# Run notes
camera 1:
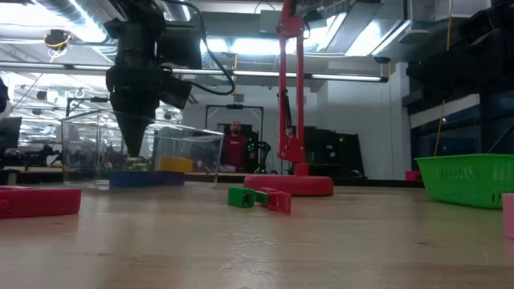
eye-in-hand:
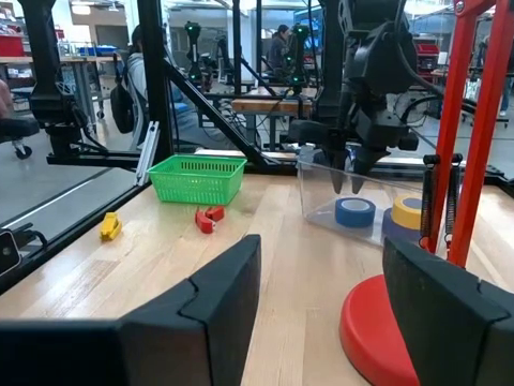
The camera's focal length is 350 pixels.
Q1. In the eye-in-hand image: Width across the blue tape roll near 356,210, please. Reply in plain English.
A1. Width-wise, the blue tape roll near 356,210 comes in at 0.057m.

